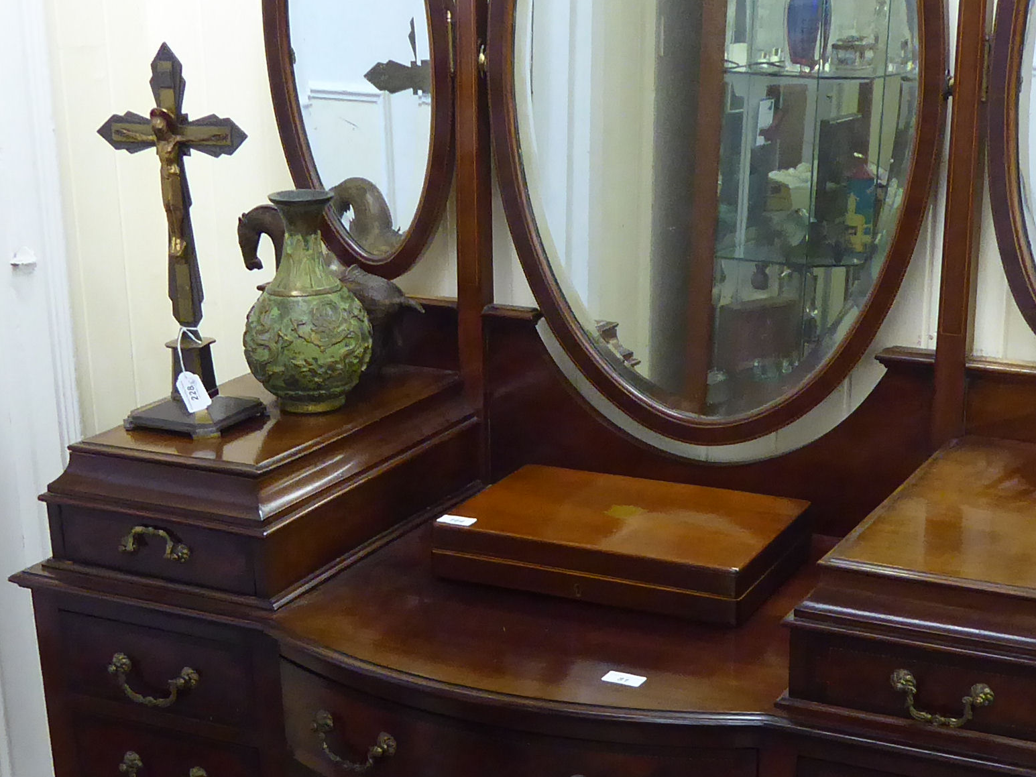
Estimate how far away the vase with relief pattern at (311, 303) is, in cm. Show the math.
Edge pixels: (307, 189), (307, 414)
Real span ~ 28.9 cm
Span in the image = 414 - 189 = 225 px
Focal length ~ 1740 px
Distance = focal length * real span / span in the image = 1740 * 28.9 / 225 = 223.5 cm
